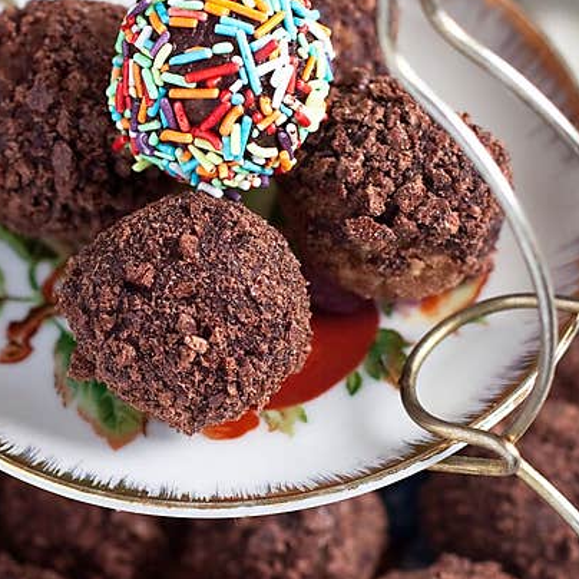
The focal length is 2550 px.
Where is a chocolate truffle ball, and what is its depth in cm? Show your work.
Location: (187, 308)
Opposite edges: (56, 295), (307, 326)
Size in the image = sqrt((307 - 56)^2 + (326 - 295)^2) = 253 px
Real size: about 4.0 cm
Depth = focal length * real size / size in the image = 2550 * 4.0 / 253 = 40.3 cm
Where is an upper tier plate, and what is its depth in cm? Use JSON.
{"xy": [158, 456], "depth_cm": 42.0}
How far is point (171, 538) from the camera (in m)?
0.50
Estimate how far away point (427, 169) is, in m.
0.41
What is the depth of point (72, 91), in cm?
42.3
